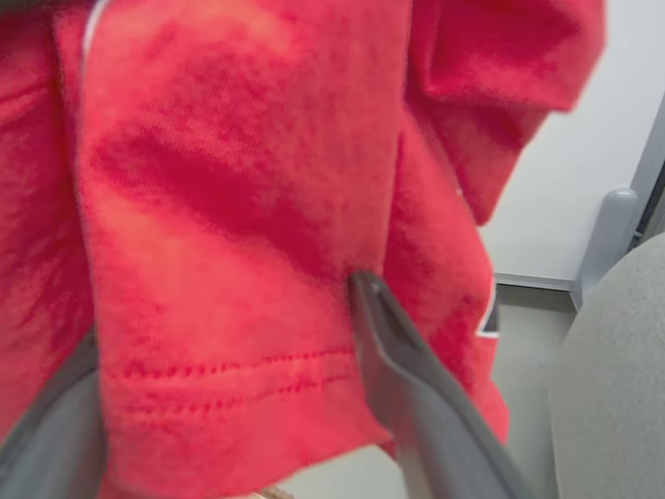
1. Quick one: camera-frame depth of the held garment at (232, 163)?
I'd estimate 7 cm.
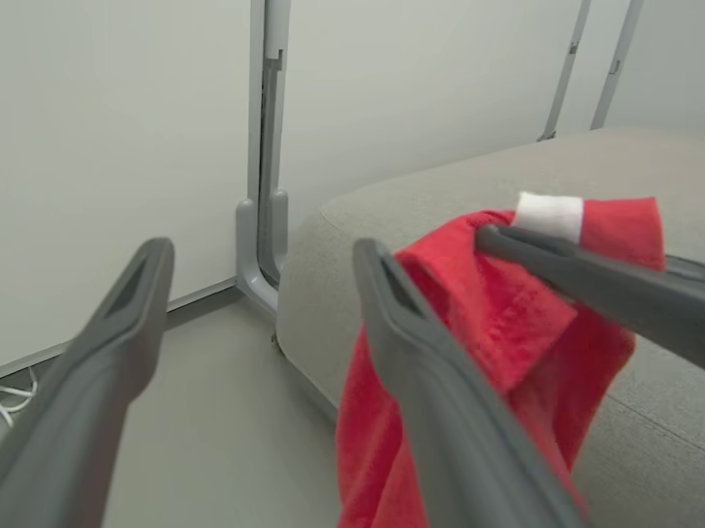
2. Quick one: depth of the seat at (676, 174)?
I'd estimate 77 cm.
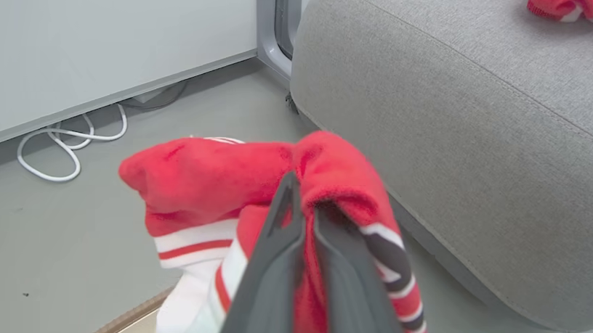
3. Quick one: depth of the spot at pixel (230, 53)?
I'd estimate 80 cm.
